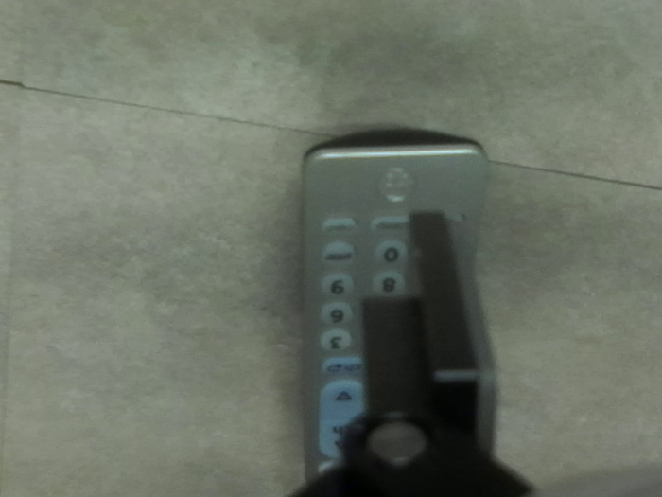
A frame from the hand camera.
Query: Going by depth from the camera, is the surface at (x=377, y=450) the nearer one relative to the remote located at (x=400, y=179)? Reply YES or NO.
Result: YES.
